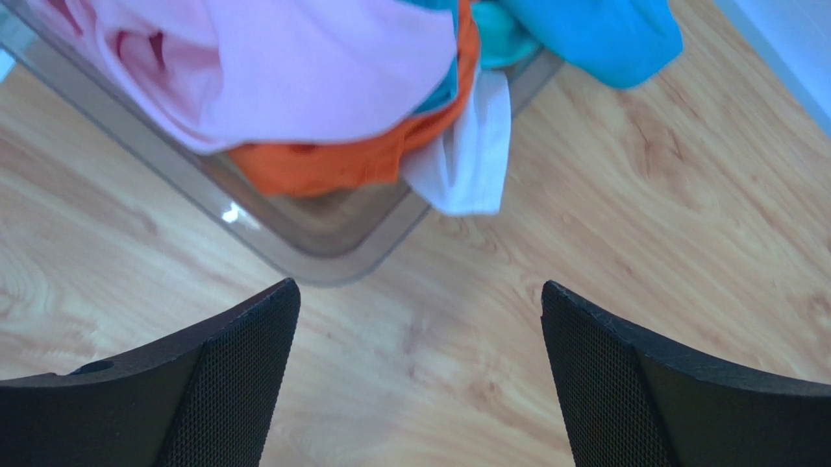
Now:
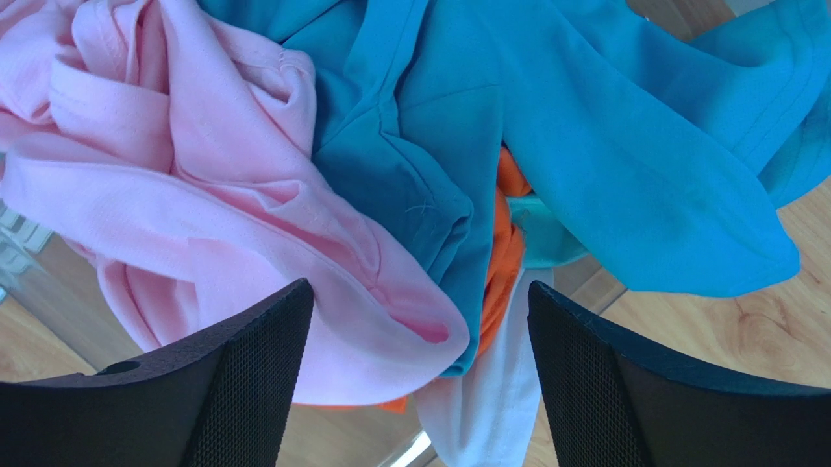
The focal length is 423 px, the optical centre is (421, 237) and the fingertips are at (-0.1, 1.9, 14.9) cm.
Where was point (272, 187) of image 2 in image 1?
out of view
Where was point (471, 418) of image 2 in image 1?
[456, 162]
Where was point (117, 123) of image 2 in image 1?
out of view
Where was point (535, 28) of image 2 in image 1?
out of view
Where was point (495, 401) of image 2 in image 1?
[473, 148]
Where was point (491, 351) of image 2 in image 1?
[465, 112]
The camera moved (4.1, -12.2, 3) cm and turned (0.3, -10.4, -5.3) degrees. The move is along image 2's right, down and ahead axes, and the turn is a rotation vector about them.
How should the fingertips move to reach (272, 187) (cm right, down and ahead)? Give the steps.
Same point in image 1: out of view, so can't triangulate
Depth by eye ≈ 16.5 cm
Right of the camera = (x - centre x) * depth / focal length = (272 - 421) * 16.5 / 423 = -5.8 cm
Down from the camera = (y - centre y) * depth / focal length = (187 - 237) * 16.5 / 423 = -2.0 cm
From the fingertips = (right, down, depth) - fingertips = (-5.8, -2.0, 16.5) - (-0.1, 1.9, 14.9) = (-5.7, -3.9, 1.6) cm
Is that point where the fingertips would close? no
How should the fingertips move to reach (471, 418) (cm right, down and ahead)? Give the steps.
Same point in image 1: (456, 162)
Lens distortion: small
Corrected for the turn = (456, 162) rotated by (-0.3, 10.4, 5.3) degrees = (542, 169)
Disparity in y = 169 - 418 = -249 px
Pixels from centre = 169 - 237 = -68 px
Depth = (focal length * move down - pixels from centre * move ahead) / disparity = (423 * (-12.2) - (-68) * 3) / (-249) = (-5160.6 - (-204)) / (-249) = -4956.6 / (-249) = 19.9 cm
Right of the camera = (x - centre x) * depth / focal length = (471 - 421) * 19.9 / 423 = 2.4 cm
Down from the camera = (y - centre y) * depth / focal length = (418 - 237) * 19.9 / 423 = 8.5 cm
From the fingertips = (right, down, depth) - fingertips = (2.4, 8.5, 19.9) - (-0.1, 1.9, 14.9) = (2.5, 6.6, 5.0) cm
Is that point where the fingertips would close? no
